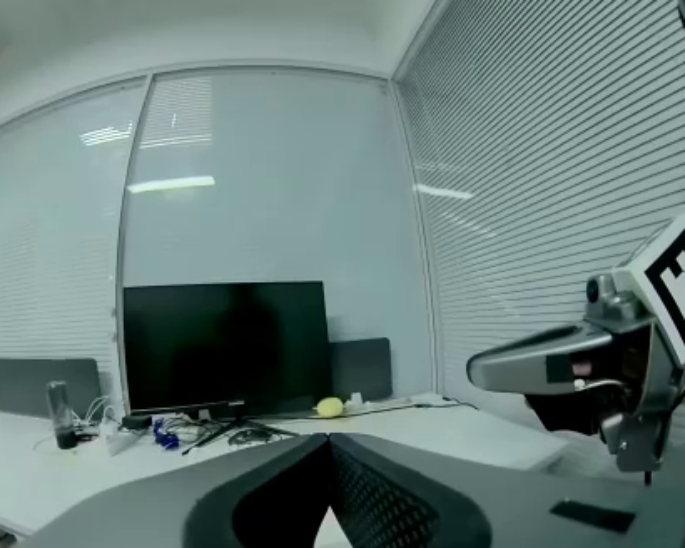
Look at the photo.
(1) The point at (336, 124) vs the point at (420, 435): is the first one farther from the camera?
Options: Yes | No
Solution: Yes
(2) Depth reading at the point at (456, 112)?
Options: 21.2 cm | 10.0 cm | 95.8 cm | 45.1 cm
Solution: 95.8 cm
(3) Is the point at (157, 518) at a shallower depth than the point at (134, 350)?
Options: Yes | No
Solution: Yes
(4) What is the depth value of the point at (383, 333)?
Options: 30.1 cm | 55.3 cm | 101.7 cm | 16.4 cm
Solution: 101.7 cm
(5) How far off is the point at (251, 182) from whoever took this picture?
Options: 207.7 cm | 51.2 cm | 25.4 cm | 103.2 cm
Solution: 103.2 cm
(6) What's the spatial distance between the point at (157, 518) and the point at (383, 333)?
Options: 102.6 cm | 52.8 cm
Solution: 102.6 cm
